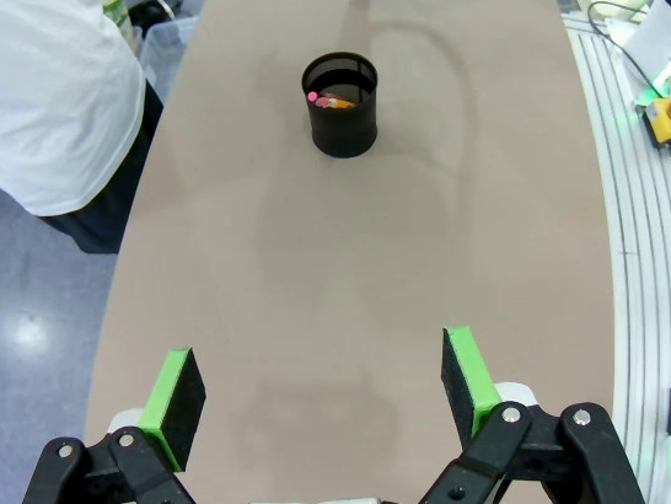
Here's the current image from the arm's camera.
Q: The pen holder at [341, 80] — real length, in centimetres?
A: 12.4 centimetres
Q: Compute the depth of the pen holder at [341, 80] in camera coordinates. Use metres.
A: 0.505 metres
